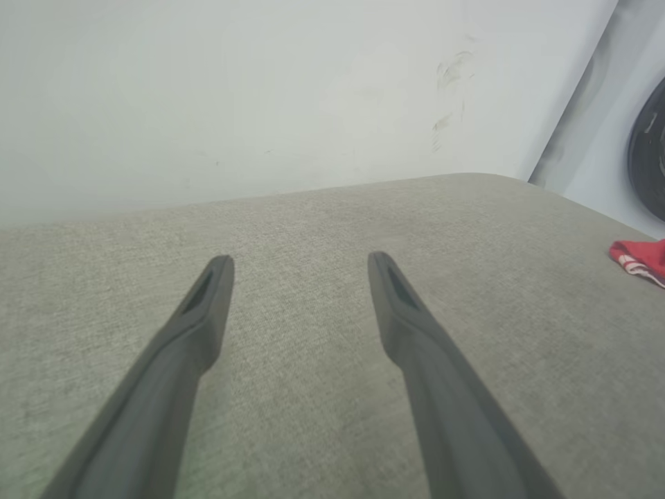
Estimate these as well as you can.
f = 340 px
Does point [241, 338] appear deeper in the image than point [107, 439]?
Yes.
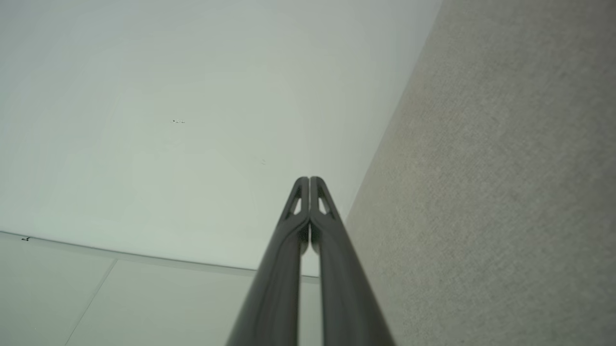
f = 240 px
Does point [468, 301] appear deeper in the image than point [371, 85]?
No.
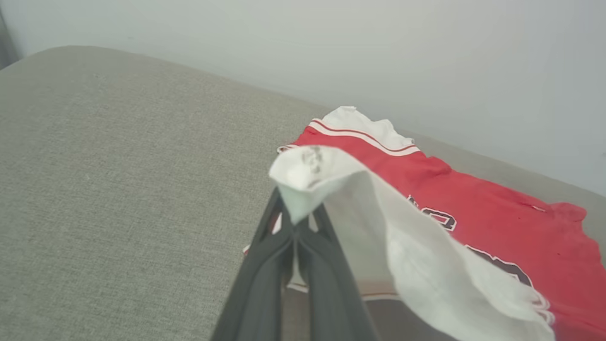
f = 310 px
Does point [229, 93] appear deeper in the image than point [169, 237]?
Yes.
